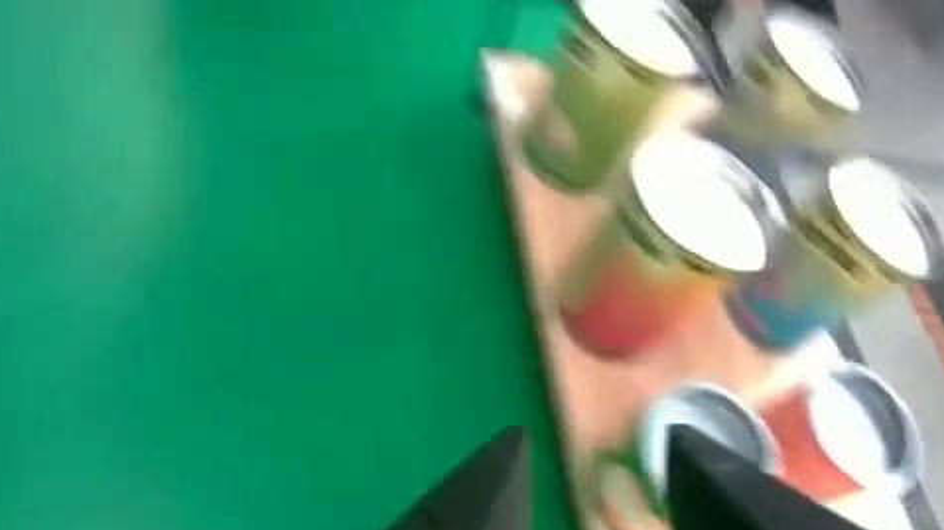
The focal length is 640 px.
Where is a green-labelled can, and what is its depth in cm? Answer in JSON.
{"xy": [625, 58], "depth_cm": 30.3}
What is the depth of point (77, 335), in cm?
29.0
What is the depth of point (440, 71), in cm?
45.2
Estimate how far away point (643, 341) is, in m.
0.317
